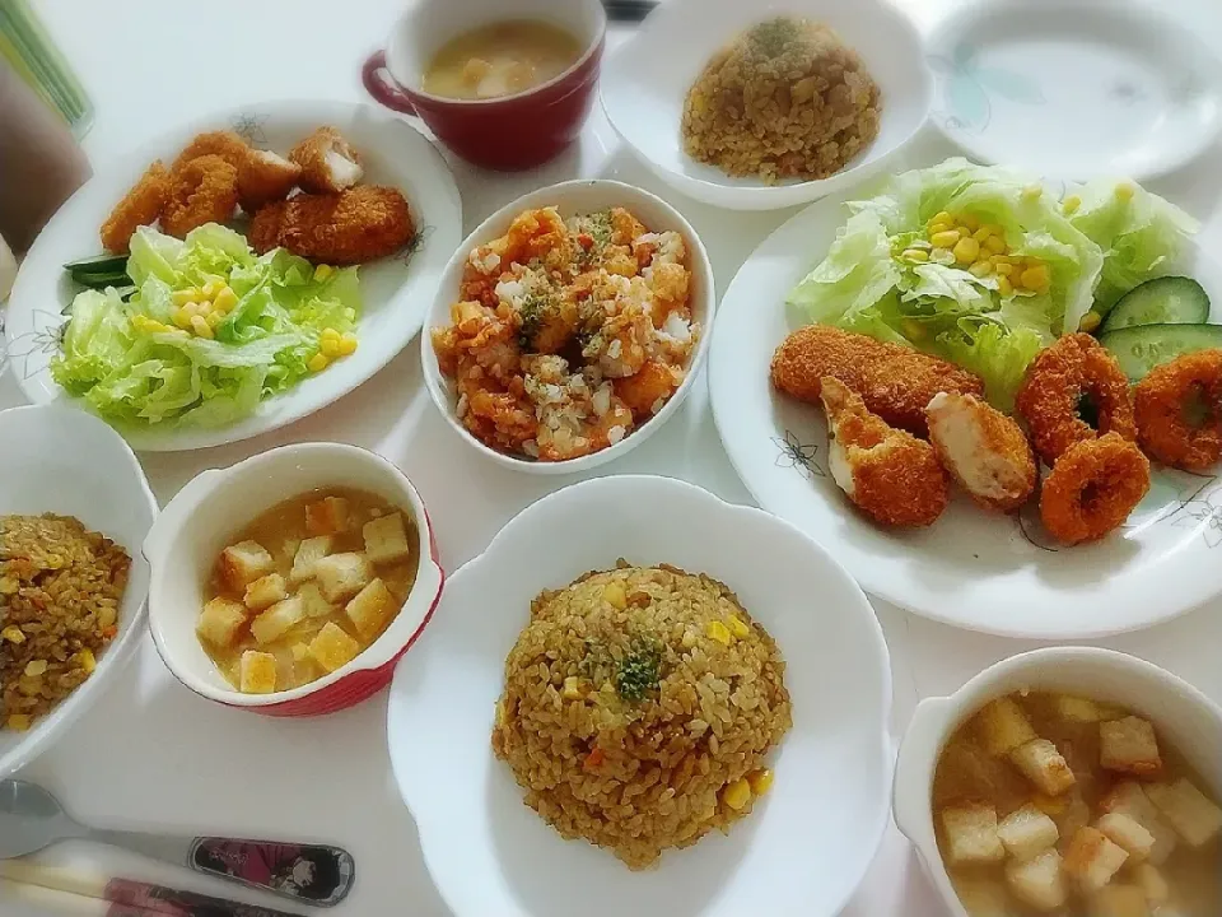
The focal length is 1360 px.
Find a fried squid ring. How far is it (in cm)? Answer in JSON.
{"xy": [1073, 396], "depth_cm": 57.3}
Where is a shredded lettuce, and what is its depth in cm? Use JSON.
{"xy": [194, 364], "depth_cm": 62.9}
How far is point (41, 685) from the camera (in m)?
0.541
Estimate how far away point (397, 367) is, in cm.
65.8
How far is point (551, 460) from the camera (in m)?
0.587
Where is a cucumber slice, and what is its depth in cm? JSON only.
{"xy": [1160, 305], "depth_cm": 59.7}
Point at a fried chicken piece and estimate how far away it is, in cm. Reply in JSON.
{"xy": [868, 373], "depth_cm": 59.7}
